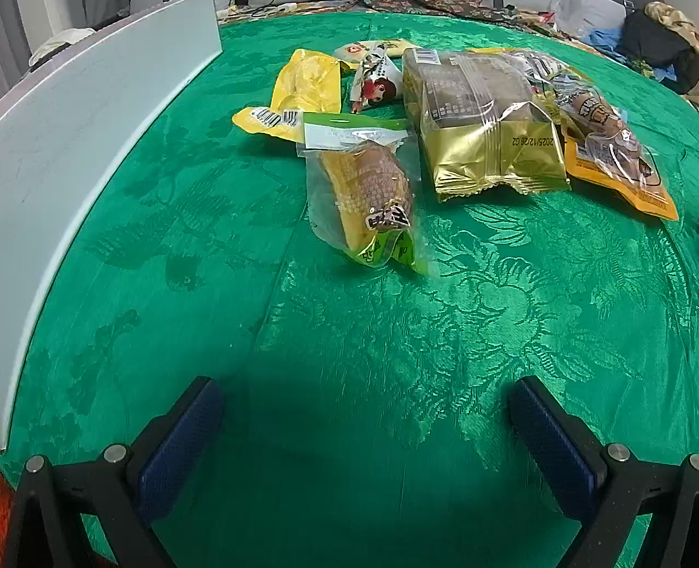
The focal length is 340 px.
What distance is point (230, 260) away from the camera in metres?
0.150

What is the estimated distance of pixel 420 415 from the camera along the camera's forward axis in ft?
0.356

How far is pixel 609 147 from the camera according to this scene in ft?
0.482

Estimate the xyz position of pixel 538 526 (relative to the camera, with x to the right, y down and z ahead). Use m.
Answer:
(0.064, 0.084, 0.081)

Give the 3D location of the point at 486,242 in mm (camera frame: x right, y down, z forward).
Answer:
(64, -19, 149)

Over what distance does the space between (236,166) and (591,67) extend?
555 millimetres

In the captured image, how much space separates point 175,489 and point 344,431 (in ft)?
0.193

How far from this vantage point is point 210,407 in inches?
3.96

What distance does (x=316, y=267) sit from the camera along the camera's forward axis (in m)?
0.145

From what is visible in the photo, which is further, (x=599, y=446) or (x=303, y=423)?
(x=303, y=423)

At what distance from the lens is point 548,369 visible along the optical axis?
0.114 m

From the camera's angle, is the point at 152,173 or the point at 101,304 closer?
the point at 101,304

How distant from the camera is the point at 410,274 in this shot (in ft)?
0.462

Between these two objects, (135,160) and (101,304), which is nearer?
(101,304)

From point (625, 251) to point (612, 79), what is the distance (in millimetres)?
436

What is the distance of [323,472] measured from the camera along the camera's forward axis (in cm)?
9.9

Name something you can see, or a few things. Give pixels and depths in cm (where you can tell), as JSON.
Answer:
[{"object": "long white board", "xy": [58, 152]}, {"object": "clear bag", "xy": [368, 190]}, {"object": "green cloth", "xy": [360, 322], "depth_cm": 13.0}, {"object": "orange sausage pack", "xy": [613, 152], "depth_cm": 14.6}, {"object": "big gold pack", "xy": [481, 124], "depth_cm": 13.8}, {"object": "yellow pack", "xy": [305, 86], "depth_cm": 21.7}]

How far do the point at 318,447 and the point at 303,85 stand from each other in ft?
0.752
